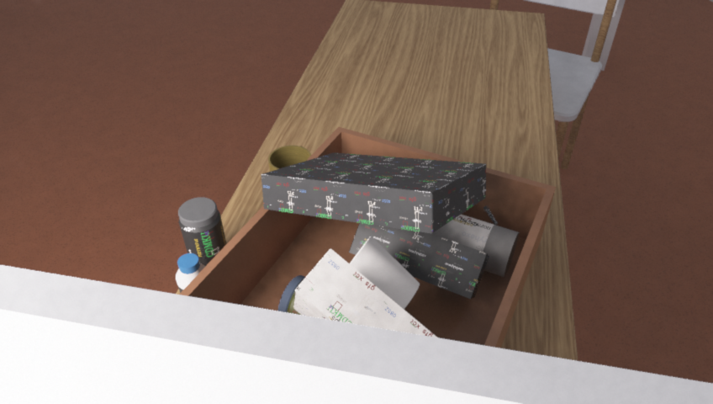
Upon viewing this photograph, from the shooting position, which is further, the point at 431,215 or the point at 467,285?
the point at 467,285

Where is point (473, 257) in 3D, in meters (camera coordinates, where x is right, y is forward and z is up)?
(0.171, 0.837, -0.080)

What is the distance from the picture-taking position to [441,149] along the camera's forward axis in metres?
1.215

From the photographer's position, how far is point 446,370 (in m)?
0.193

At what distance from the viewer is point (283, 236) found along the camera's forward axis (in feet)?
3.166

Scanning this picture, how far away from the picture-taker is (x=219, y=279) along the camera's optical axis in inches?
32.21

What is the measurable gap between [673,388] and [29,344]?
0.780 feet

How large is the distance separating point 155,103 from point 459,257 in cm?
218.0

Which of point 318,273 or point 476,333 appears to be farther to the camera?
point 476,333

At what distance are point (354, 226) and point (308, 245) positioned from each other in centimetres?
9.3

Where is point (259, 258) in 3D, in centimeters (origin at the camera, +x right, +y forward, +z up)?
(-15.4, 91.0, -9.0)

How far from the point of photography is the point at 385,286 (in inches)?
29.16

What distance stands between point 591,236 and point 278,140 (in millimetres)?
1246

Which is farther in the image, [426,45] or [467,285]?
[426,45]

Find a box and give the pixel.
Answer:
[429,257]

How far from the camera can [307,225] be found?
103.3 centimetres

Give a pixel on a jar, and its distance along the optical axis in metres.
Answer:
(202, 228), 0.866 metres

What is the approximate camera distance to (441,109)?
1335 millimetres

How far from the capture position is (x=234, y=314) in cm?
21.2
